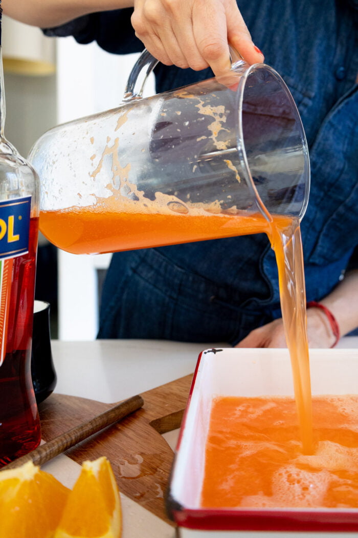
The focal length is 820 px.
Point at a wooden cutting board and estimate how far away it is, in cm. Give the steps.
Pixel: (127, 439)
Edge pixels: (39, 406), (173, 456)
Size in pixels = √((173 - 39)² + (456 - 406)²) = 143 px
True size ≈ 11.4 cm
Distance from the camera = focal length × true size / size in pixels = 820 × 11.4 / 143 = 65.4 cm
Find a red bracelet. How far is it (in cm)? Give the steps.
Pixel: (329, 319)
Edge pixels: (315, 301), (339, 337)
Size in pixels = √((339 - 315)² + (337 - 301)²) = 43 px
True size ≈ 4.9 cm
Distance from the camera = focal length × true size / size in pixels = 820 × 4.9 / 43 = 93.4 cm
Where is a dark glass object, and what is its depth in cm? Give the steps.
Pixel: (42, 352)
Edge pixels: (41, 301), (43, 400)
Size in pixels = √((43 - 41)² + (400 - 301)²) = 99 px
True size ≈ 8.5 cm
Distance from the camera = focal length × true size / size in pixels = 820 × 8.5 / 99 = 70.4 cm
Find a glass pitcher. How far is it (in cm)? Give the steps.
Pixel: (175, 164)
Edge pixels: (42, 197), (304, 132)
Size in pixels = √((304 - 42)² + (197 - 132)²) = 270 px
True size ≈ 20.8 cm
Distance from the camera = focal length × true size / size in pixels = 820 × 20.8 / 270 = 63.2 cm
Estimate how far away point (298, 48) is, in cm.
92.3
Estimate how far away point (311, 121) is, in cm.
92.5
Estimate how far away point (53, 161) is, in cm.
66.3
